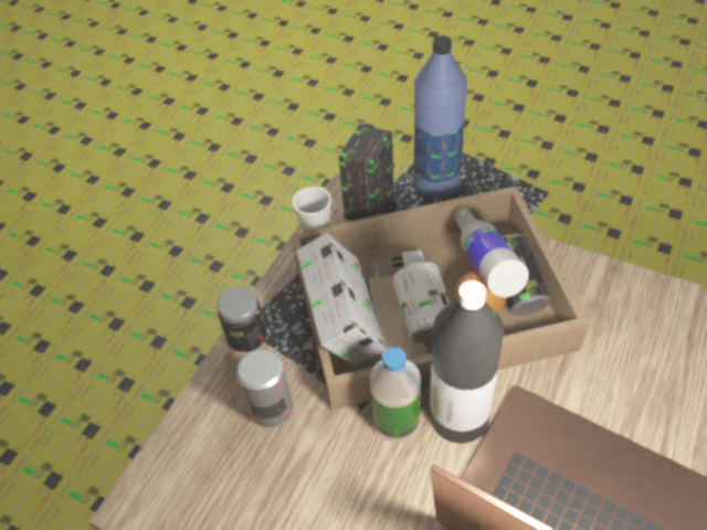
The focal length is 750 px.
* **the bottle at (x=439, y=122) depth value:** 4.1 feet
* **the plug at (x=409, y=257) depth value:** 4.2 feet
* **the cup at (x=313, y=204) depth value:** 4.4 feet
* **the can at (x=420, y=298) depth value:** 3.7 feet
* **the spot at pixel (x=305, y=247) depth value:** 3.8 feet
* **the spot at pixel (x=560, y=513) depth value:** 3.3 feet
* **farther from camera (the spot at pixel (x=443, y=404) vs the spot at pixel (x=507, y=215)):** the spot at pixel (x=507, y=215)
